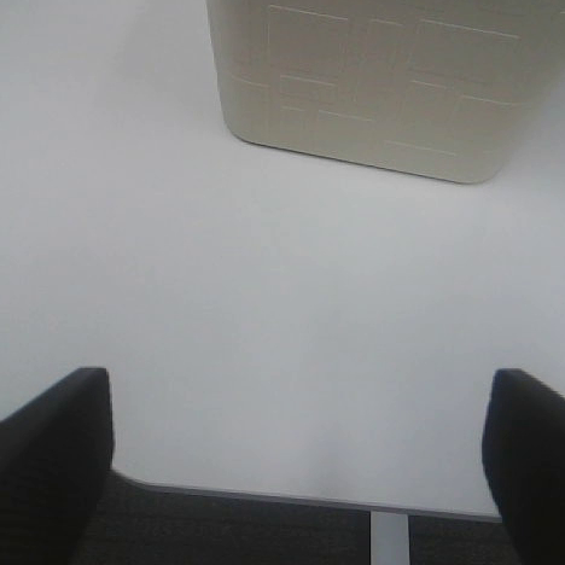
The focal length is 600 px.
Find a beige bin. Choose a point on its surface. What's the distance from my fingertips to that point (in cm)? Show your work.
Where the fingertips would meet: pixel (300, 411), depth ≈ 12.0 cm
Beige bin: pixel (396, 82), depth ≈ 31.6 cm
Ahead = object depth − fingertip depth = 31.6 − 12.0 = 19.6 cm
Right of the fingertips ≈ 5.0 cm
Down from the fingertips ≈ -12.1 cm
Total distance = √(ahead² + right² + down²) = √(19.6² + 5.0² + (-12.1)²) = 23.6 cm
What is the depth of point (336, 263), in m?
0.346
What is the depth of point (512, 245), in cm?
36.3
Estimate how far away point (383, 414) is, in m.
0.294
